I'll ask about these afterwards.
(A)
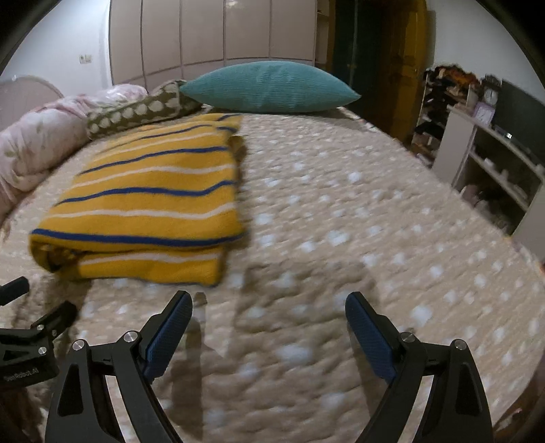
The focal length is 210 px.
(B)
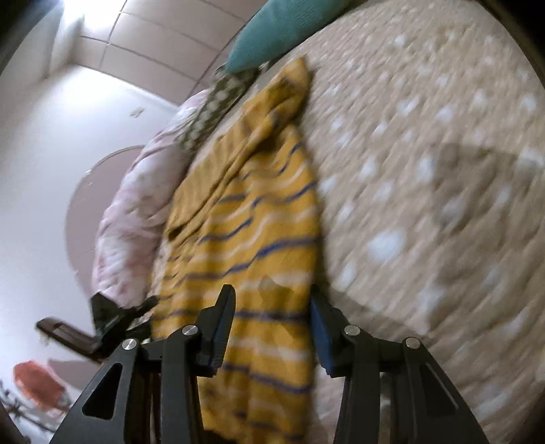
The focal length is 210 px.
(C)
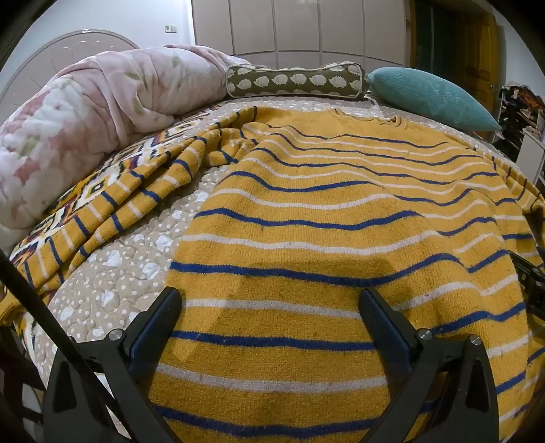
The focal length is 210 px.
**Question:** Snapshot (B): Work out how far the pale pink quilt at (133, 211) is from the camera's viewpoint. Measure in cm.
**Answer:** About 61.4 centimeters from the camera.

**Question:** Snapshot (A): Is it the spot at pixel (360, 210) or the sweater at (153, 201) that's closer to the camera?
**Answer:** The nearer one is the sweater at (153, 201).

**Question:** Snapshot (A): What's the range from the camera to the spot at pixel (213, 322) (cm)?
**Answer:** Around 11.6 centimeters.

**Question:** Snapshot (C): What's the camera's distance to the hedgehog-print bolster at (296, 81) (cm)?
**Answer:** 45.5 centimeters from the camera.

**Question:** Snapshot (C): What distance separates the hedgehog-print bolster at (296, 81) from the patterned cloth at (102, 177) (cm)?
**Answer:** About 50.4 centimeters apart.

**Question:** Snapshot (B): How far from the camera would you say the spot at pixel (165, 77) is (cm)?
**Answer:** Close to 161.2 centimeters.

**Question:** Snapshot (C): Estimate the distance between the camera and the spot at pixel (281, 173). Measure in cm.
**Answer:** 18.3 centimeters from the camera.

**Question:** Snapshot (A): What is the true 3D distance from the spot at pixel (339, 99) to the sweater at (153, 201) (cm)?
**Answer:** Close to 44.0 centimeters.

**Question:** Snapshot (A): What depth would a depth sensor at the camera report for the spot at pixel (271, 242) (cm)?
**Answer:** Depth: 16.0 centimeters.

